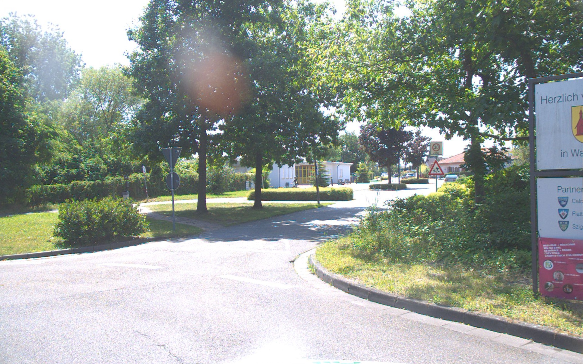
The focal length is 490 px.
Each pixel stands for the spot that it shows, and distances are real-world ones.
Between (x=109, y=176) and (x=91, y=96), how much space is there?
1292 cm

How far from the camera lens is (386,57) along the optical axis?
37.4ft

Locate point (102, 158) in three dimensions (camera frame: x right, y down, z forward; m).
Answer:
(-14.84, -1.47, 37.54)

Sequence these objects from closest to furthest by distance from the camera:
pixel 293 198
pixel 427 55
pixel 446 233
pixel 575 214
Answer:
pixel 575 214
pixel 446 233
pixel 427 55
pixel 293 198

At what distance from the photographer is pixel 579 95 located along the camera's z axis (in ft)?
19.0

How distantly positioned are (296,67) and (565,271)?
49.0 feet

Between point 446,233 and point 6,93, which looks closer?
point 446,233

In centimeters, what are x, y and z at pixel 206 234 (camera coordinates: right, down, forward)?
(-290, 172, 1591)

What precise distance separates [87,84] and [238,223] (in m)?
28.8

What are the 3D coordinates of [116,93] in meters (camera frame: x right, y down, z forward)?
(-15.62, -7.04, 42.52)

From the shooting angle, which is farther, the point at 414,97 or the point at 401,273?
the point at 414,97

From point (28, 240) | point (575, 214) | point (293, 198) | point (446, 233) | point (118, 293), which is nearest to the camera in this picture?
point (575, 214)

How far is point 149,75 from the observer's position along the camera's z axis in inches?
904

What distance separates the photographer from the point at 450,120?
1189cm

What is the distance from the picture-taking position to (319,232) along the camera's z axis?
15444 mm

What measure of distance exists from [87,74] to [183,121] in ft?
79.6

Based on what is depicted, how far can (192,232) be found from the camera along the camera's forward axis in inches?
634

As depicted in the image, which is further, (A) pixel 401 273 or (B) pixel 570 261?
(A) pixel 401 273

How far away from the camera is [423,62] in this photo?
12.9m

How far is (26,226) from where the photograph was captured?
17643mm

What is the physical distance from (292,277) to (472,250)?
3.19 meters

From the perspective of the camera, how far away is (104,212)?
12.9 metres

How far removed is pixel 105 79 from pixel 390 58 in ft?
121
